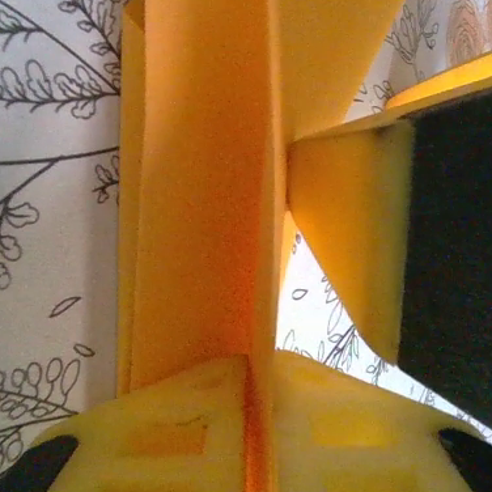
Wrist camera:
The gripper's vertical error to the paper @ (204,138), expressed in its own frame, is 4 cm up.
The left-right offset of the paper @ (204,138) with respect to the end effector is 1 cm to the left.
